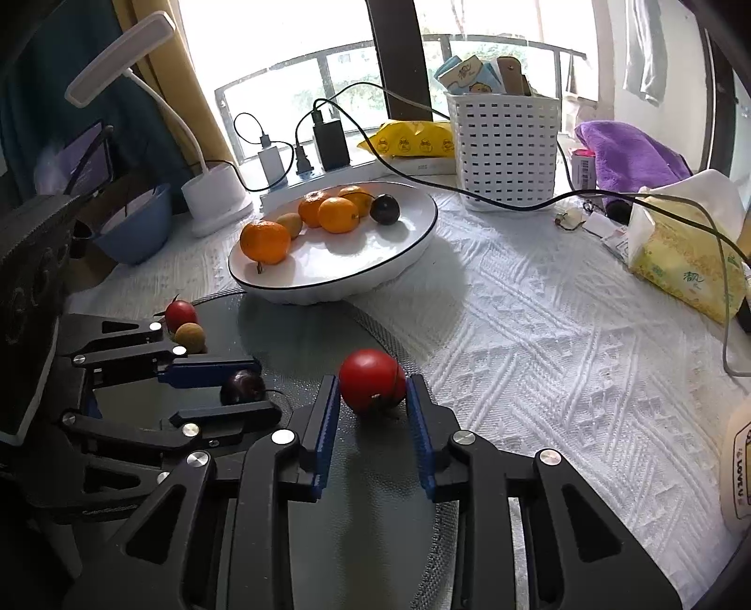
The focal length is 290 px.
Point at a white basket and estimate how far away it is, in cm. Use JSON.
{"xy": [504, 136], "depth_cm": 19.8}
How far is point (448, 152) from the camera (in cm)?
31.8
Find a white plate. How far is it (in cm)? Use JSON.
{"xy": [327, 265], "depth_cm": 22.4}
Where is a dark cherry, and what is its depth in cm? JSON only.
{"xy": [384, 208], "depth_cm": 24.1}
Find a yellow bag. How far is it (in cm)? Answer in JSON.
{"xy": [397, 138], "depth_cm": 32.7}
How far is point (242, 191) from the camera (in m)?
0.394
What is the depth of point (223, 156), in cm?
37.7
